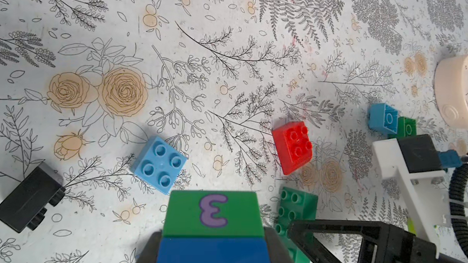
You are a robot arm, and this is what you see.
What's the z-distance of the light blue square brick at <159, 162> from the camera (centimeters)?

roughly 20.6 cm

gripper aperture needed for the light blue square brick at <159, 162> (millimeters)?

roughly 35 mm

